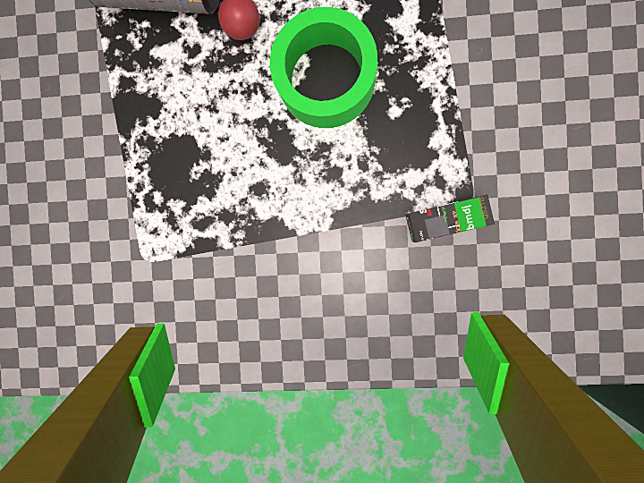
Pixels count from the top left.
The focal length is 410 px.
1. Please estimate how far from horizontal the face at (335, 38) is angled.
Approx. 90 deg.
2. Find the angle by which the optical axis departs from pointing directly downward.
Approx. 5 deg.
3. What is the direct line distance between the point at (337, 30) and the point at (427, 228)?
Approx. 21.7 centimetres.
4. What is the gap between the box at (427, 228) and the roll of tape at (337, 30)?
Approx. 11.7 centimetres.
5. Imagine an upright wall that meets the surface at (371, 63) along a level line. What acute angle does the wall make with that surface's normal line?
Approx. 1 deg.
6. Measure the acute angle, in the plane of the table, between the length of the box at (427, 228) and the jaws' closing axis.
Approx. 12 deg.
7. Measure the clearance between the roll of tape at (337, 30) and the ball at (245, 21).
Approx. 3.4 centimetres.
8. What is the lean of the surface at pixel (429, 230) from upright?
Approx. 90 deg.
